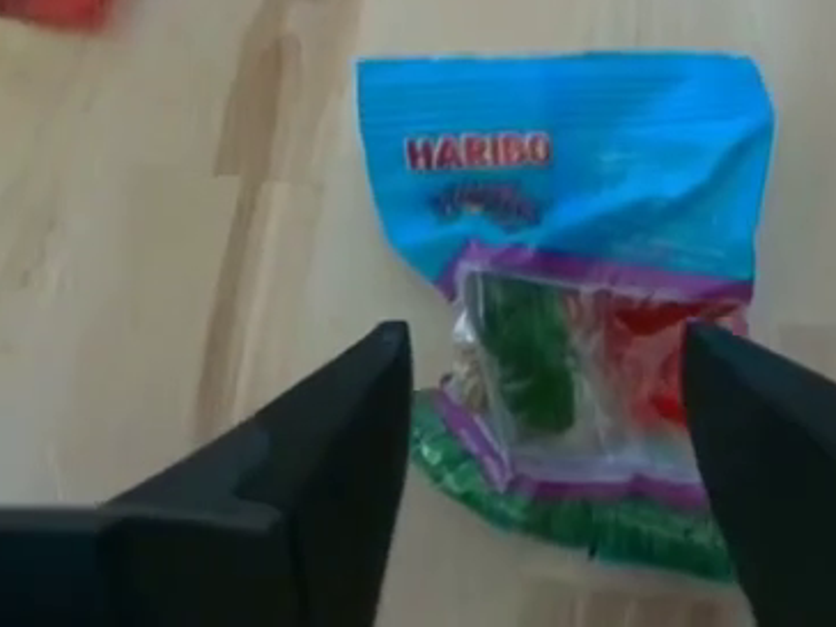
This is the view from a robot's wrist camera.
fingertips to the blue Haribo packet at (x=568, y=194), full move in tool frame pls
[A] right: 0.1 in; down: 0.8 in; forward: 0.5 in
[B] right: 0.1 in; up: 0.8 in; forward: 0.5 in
[B]
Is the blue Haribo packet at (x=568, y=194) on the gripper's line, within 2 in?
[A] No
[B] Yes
[B]
